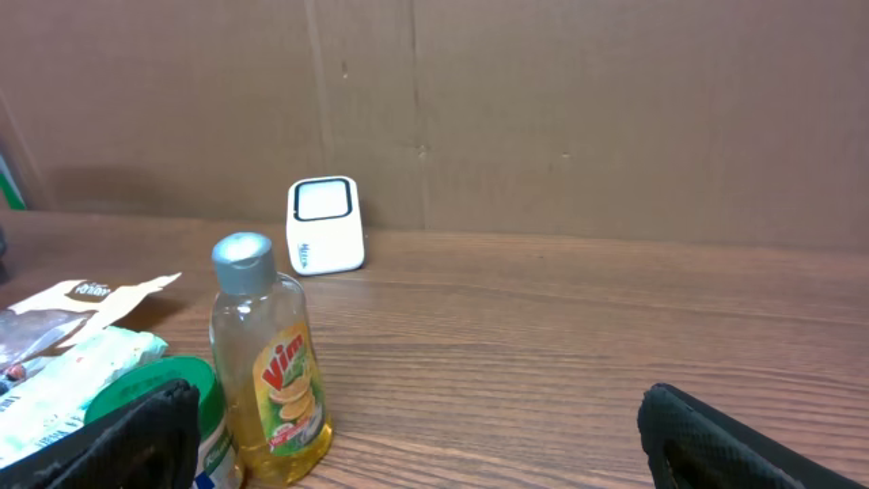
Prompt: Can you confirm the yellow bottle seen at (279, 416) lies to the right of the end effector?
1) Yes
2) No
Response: 2

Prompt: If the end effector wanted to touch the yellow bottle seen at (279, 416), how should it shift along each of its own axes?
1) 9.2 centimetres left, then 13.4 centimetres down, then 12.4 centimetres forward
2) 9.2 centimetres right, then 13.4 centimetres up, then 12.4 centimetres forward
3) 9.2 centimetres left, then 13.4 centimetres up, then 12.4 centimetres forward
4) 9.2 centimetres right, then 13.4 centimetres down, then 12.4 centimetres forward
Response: 1

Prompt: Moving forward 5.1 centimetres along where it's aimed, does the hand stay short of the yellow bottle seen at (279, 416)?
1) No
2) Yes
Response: 2

